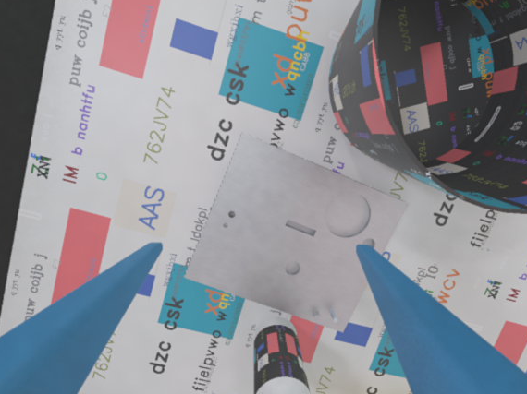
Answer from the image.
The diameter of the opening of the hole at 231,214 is 0.3 in.
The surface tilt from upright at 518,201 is 5°.
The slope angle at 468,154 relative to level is 84°.
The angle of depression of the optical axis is 78°.
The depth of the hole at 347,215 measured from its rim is 0.2 in.
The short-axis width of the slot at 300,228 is 0.3 in.
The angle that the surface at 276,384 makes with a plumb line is 0°.
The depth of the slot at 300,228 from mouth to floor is 0.3 in.
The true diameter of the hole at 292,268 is 0.7 in.
